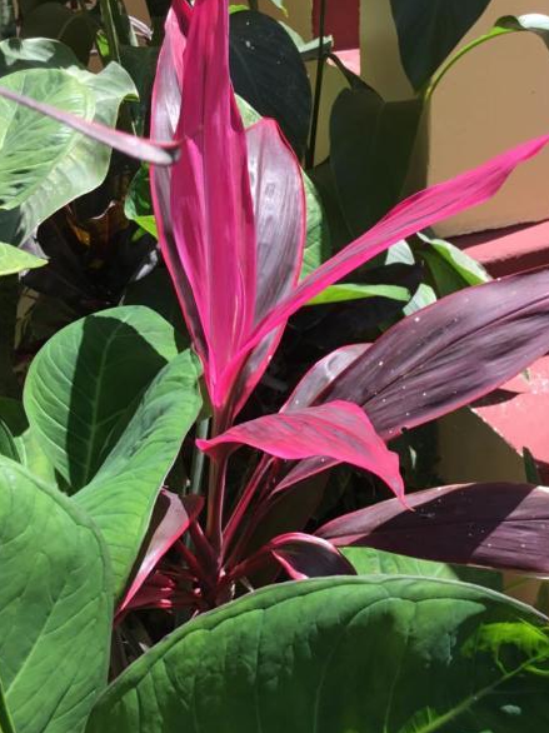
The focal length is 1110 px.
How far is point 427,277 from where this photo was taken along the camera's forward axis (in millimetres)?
1338

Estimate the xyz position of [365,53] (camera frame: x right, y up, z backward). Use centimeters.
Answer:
(13, 45, -163)

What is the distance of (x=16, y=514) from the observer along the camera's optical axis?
0.48 meters

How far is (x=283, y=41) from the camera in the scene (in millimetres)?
1239

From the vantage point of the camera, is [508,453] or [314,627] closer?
[314,627]

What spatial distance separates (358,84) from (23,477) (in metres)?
0.97

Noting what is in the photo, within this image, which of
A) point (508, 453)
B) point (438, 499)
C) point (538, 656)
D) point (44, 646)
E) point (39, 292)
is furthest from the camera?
point (508, 453)

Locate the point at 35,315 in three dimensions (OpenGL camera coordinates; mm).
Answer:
(-280, 59, -1304)

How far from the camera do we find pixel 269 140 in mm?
860

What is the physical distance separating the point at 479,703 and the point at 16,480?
8.7 inches

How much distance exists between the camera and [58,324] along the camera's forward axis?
4.28 feet

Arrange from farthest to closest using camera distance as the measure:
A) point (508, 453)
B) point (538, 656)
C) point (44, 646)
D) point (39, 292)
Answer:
point (508, 453)
point (39, 292)
point (44, 646)
point (538, 656)

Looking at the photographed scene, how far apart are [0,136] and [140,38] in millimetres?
794

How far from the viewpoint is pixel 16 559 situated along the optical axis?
18.9 inches

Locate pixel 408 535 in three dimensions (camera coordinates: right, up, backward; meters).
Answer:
(0.09, -0.11, -0.74)

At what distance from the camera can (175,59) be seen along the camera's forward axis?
2.54 feet

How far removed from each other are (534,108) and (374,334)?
532 mm

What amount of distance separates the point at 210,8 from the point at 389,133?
0.60m

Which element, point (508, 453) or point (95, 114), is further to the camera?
point (508, 453)

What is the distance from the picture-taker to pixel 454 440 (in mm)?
1537

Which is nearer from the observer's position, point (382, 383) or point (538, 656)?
point (538, 656)

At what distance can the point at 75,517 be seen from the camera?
1.62ft

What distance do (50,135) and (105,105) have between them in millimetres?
172
